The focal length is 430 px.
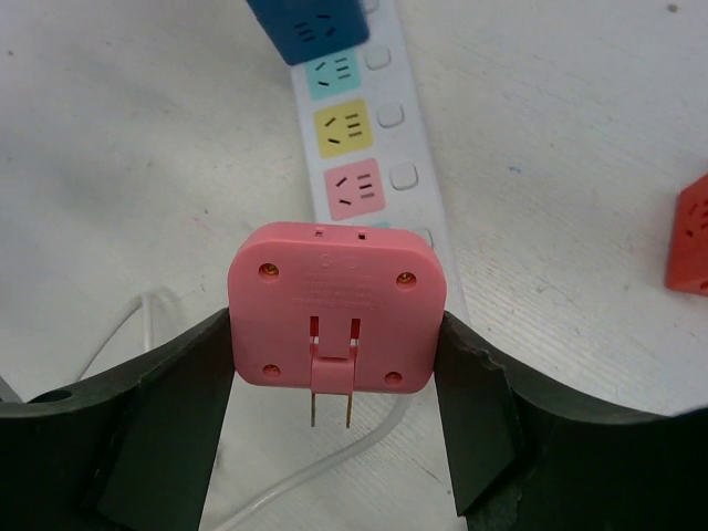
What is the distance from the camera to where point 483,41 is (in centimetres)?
29.5

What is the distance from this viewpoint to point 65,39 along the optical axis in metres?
0.383

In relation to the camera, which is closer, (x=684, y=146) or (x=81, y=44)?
(x=684, y=146)

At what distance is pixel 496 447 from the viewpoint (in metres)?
0.081

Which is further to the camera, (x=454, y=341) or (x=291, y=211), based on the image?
(x=291, y=211)

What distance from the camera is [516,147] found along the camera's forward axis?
278mm

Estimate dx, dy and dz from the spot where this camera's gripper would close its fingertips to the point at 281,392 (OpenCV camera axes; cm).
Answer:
(-4.2, 6.3, 13.7)

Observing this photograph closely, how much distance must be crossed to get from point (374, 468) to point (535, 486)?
8.66 inches

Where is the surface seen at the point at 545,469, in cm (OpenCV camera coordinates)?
(2.7, 2.8, 6.0)

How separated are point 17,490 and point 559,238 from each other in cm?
27.2

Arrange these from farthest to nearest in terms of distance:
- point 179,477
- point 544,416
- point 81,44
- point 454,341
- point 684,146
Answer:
point 81,44
point 684,146
point 454,341
point 179,477
point 544,416

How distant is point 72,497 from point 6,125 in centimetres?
44.7

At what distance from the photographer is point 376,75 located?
27.5 cm

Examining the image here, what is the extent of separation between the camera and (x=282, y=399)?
28.5cm

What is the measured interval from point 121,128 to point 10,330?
18.5 cm

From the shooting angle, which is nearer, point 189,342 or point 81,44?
point 189,342

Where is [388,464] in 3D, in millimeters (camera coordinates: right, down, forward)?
(21, 117, 264)

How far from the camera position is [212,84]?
0.338 m

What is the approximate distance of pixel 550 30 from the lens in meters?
0.286

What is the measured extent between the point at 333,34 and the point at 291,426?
0.250m

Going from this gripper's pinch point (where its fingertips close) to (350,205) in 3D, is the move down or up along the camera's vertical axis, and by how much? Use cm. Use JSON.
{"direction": "up", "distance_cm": 5.7}

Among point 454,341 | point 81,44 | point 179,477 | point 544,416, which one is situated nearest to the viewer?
point 544,416

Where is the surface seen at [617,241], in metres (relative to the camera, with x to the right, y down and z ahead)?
(0.157, -0.018, 0.256)

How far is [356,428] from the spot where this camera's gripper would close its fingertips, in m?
0.147

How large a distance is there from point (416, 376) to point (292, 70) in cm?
23.3

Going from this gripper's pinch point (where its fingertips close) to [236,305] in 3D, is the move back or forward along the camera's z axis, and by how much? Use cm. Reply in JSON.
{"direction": "back", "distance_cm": 1.9}

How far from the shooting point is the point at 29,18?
397 mm
